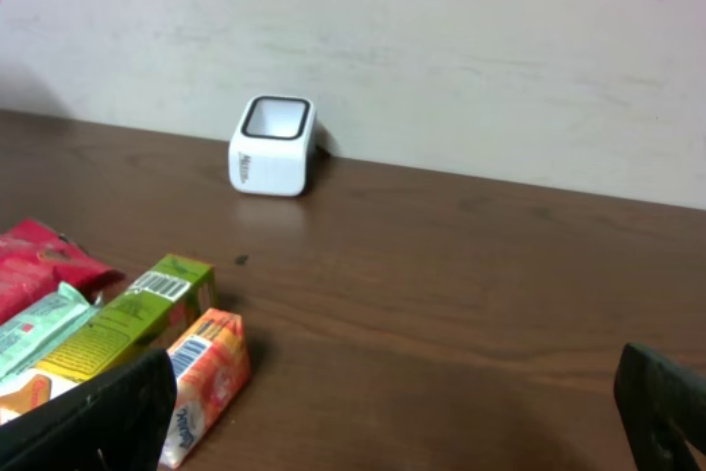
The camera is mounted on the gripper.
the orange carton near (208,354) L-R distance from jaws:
10.0 centimetres to the left
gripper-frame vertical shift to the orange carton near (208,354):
9.2 centimetres down
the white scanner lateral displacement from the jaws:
13.2 centimetres to the left
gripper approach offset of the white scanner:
40.6 centimetres
